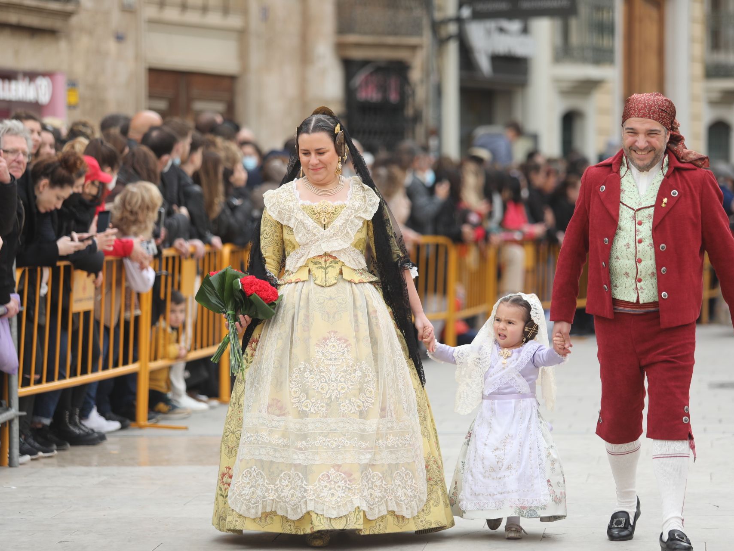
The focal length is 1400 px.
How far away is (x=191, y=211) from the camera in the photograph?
10340 millimetres

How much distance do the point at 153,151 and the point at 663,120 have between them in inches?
201

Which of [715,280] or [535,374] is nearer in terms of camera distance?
[535,374]

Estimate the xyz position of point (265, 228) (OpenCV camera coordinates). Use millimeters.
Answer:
(-468, -216, 6458)

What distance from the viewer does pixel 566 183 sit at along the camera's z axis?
1654 centimetres

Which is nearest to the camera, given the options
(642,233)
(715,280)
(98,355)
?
(642,233)

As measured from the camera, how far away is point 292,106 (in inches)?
825

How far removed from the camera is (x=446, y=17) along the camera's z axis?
2440cm

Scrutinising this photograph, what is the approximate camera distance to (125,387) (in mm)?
9841

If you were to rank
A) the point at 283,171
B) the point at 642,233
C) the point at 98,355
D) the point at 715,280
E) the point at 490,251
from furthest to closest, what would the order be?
the point at 715,280 > the point at 490,251 > the point at 283,171 > the point at 98,355 > the point at 642,233

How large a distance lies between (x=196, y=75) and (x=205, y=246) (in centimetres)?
968

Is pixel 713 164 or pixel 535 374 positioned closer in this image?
pixel 535 374

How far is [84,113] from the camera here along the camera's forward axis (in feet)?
54.5

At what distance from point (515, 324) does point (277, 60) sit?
581 inches

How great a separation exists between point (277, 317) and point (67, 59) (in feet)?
35.5

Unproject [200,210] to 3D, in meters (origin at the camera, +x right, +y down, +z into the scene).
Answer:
(-1.24, -0.48, 10.36)

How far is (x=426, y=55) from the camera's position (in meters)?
23.7

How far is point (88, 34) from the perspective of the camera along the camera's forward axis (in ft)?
54.7

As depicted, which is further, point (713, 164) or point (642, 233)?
point (713, 164)

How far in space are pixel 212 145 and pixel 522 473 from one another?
561 cm

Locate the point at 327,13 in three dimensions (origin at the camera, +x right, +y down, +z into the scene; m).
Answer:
(-0.60, -4.01, 21.36)

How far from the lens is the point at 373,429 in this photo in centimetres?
604

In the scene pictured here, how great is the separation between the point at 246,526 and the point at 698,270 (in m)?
2.25
